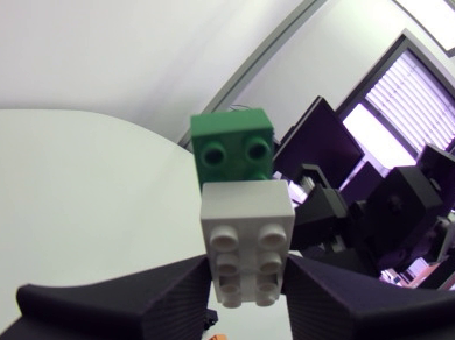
- Please compute the straight-line distance between the white brick seen at [250, 245] and the green brick seen at [231, 146]. I need it in centimeters. Just the number.
= 3.6
- how wide is the green brick seen at [231, 146], more than 5 centimetres? (yes/no)
= No.
- Tell me the distance from the viewpoint to the white brick seen at [250, 245]. I need it in centimeters. Just the number.
= 9.5
- I'd like the distance from the camera to the green brick seen at [231, 146]. I need it in centimeters. Just the number.
= 9.2
